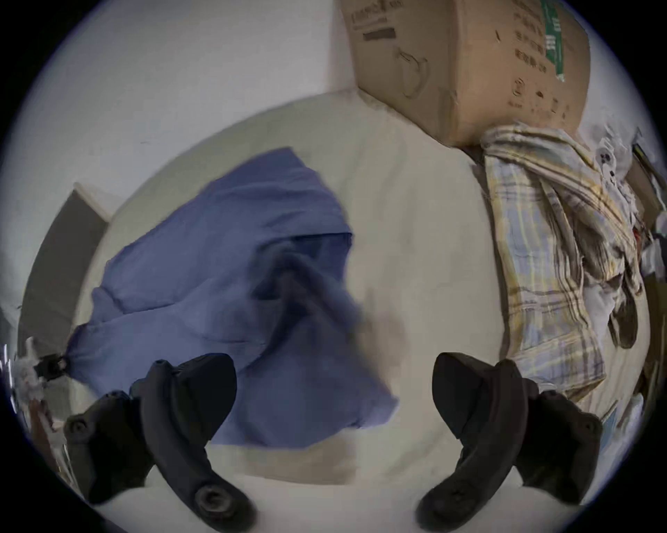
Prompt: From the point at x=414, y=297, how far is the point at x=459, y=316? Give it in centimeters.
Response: approximately 4.4 centimeters

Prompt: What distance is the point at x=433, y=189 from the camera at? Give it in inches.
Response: approximately 8.6 inches

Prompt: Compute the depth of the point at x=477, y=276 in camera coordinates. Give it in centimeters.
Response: approximately 15.6 centimeters

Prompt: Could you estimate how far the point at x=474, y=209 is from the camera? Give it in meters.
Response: approximately 0.192 meters

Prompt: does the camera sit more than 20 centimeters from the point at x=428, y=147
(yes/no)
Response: yes

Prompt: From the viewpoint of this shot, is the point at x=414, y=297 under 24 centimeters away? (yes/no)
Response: yes

